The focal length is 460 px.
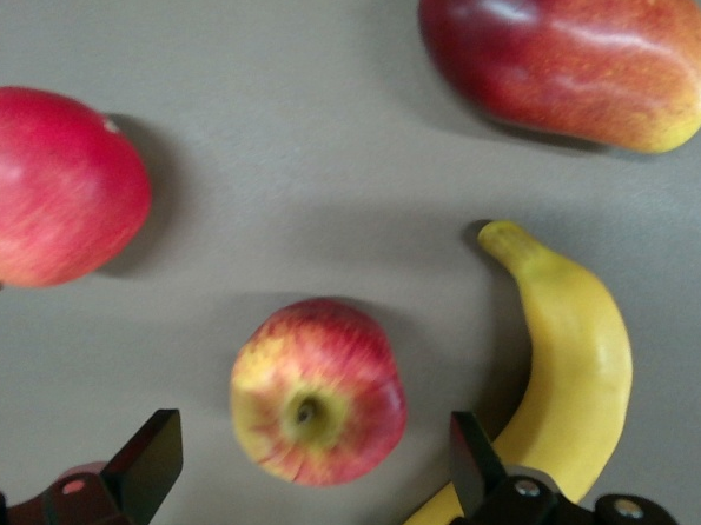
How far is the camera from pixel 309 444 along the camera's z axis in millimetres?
169

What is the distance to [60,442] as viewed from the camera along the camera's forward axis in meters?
0.238

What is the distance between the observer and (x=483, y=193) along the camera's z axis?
0.218 meters

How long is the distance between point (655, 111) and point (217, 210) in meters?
0.188

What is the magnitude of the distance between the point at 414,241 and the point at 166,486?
14.4 centimetres

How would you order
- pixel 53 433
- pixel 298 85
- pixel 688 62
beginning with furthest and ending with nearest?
pixel 53 433, pixel 298 85, pixel 688 62

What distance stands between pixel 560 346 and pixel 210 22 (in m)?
0.214

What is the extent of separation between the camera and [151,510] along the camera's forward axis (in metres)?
0.126

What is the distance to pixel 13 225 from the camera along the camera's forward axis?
155 mm

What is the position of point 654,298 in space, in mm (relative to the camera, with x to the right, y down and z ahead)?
(148, 18, 223)

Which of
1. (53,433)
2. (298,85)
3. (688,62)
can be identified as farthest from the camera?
(53,433)

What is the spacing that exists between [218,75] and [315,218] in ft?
0.264

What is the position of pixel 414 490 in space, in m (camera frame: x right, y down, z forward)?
(0.033, 0.120, 0.239)

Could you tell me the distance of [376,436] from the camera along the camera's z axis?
6.66 inches

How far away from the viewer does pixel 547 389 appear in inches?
7.91

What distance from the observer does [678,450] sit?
23.3 cm

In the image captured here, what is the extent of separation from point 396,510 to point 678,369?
0.525ft

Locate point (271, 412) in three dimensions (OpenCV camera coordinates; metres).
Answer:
(-0.029, 0.055, 0.165)

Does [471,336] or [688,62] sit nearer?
[688,62]

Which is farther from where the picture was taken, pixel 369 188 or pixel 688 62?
pixel 369 188

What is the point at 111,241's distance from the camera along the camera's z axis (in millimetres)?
181

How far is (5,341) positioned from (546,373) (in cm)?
26.7
